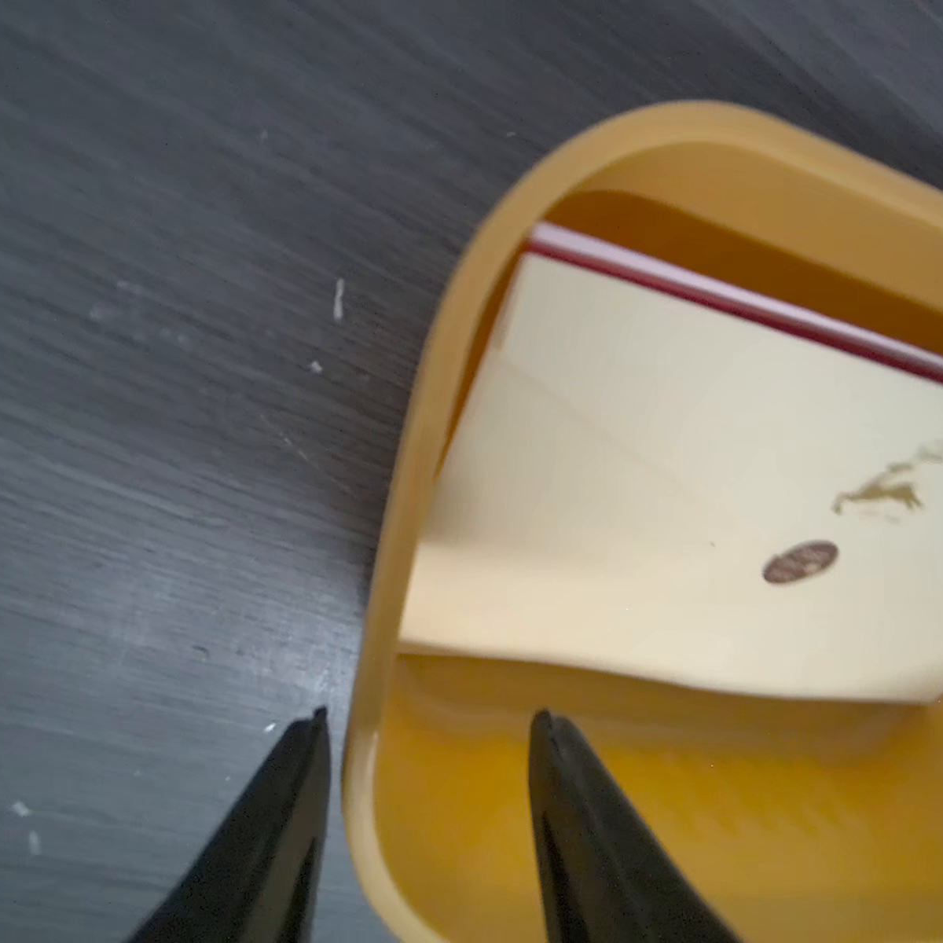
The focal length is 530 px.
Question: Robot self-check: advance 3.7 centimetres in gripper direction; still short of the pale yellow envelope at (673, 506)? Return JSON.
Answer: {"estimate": true}

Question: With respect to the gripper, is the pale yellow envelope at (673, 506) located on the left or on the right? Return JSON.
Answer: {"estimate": "right"}

